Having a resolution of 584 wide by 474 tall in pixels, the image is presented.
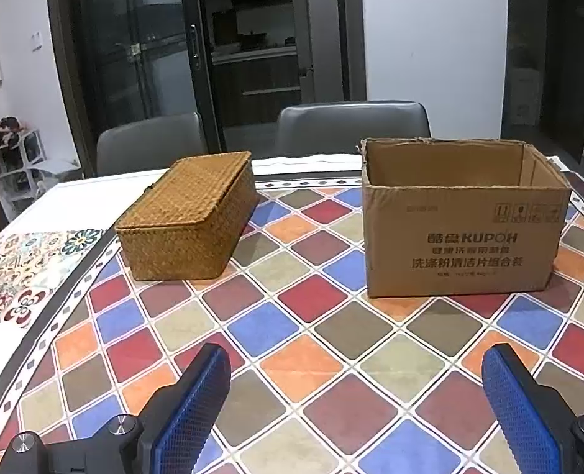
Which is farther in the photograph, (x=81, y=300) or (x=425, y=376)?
(x=81, y=300)

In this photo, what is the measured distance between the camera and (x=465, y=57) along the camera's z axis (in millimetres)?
1315

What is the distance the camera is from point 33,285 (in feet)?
1.960

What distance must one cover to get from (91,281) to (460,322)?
561mm

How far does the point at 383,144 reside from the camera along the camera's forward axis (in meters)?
0.488

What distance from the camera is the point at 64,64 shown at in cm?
162.0

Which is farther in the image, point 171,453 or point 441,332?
point 441,332

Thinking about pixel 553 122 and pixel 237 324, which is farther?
pixel 553 122

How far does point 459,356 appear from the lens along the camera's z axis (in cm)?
35.6

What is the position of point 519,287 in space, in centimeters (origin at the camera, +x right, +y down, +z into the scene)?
(27.9, 6.3, 40.9)

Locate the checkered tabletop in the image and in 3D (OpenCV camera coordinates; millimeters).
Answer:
[336,409], at (38, 162, 334)

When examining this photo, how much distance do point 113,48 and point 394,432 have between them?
2.056 m

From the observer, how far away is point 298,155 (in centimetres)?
91.2

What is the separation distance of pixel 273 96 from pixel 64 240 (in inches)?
120.16

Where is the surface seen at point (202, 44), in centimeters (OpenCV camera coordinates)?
(-43.9, -87.5, 157.3)

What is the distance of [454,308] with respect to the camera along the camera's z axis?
1.364 ft

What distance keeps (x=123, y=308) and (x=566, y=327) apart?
581mm

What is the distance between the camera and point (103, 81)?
1.768 metres
